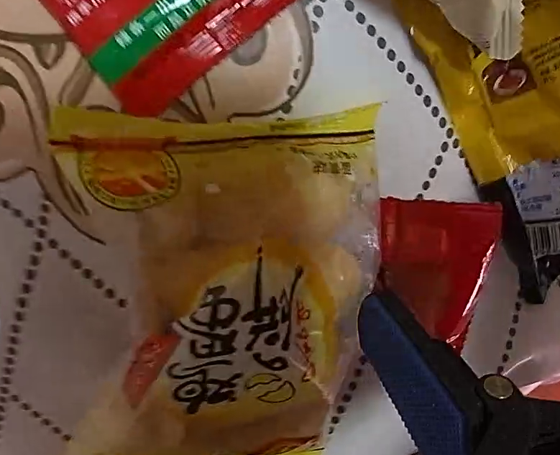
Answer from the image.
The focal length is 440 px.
**Question:** what is distance of point <17, 424> to the camera
Give it in inches.
**Answer:** About 5.2 in

**Question:** depth from camera for point <390, 29>
Give it in inches.
**Answer:** About 5.0 in

**Question:** For this image, determine the depth of point <410, 91>. Give it in inches.
**Answer:** About 5.2 in

**Question:** does point <45, 425> sit further than 4 in away from the lens
Answer yes or no.
**Answer:** Yes

**Question:** Estimate depth: point <309, 79>. Give it in inches.
**Answer:** About 4.8 in

**Question:** Looking at this photo, what's the depth of point <395, 69> in inches?
**Answer:** About 5.1 in

**Question:** Point <21, 425> — depth in inches?
**Answer:** About 5.2 in

**Question:** I want to know how far point <410, 91> is from point <395, 69>. Give it in inches.
**Answer:** About 0.3 in

